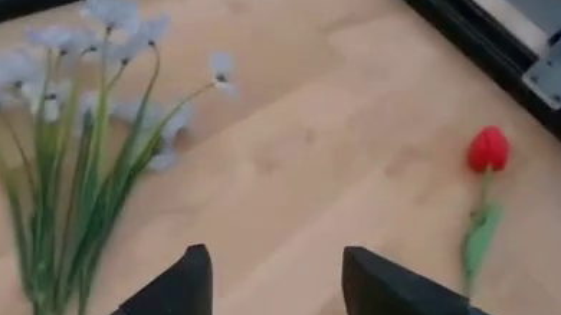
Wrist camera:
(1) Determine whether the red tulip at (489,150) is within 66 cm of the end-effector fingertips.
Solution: Yep
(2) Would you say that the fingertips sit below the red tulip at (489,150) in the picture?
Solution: Yep
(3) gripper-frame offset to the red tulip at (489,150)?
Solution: 21.4 cm right / 4.7 cm down / 29.9 cm forward
